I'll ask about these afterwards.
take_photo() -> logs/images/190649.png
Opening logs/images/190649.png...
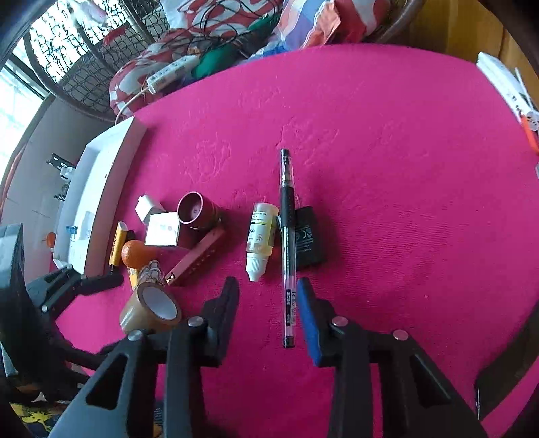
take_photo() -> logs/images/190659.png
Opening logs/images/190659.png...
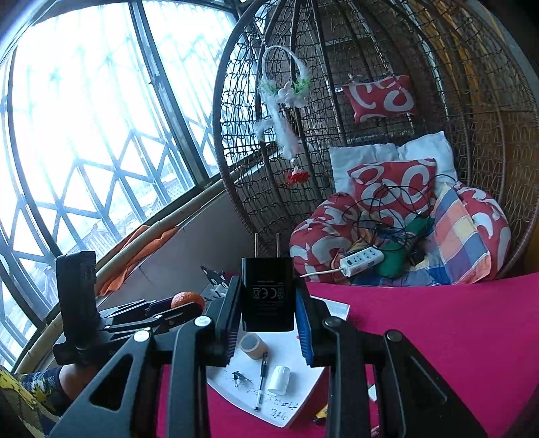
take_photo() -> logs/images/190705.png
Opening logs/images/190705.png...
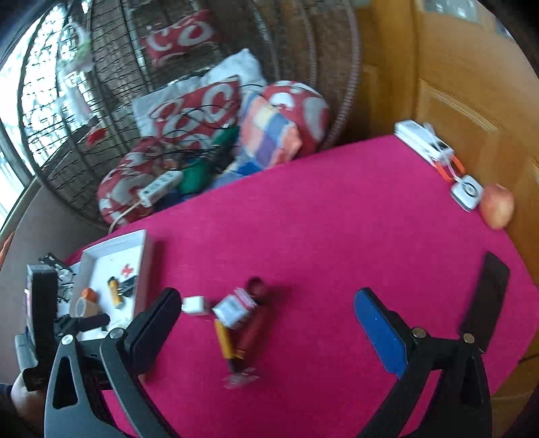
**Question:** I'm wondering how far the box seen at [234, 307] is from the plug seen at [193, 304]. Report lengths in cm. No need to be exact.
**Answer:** 7cm.

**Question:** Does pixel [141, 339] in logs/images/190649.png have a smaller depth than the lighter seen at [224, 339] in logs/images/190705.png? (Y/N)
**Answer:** Y.

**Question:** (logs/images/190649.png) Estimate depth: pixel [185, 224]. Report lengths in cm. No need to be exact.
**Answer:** 17cm.

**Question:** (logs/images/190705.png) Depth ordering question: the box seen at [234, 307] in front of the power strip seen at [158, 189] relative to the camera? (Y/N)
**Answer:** Y.

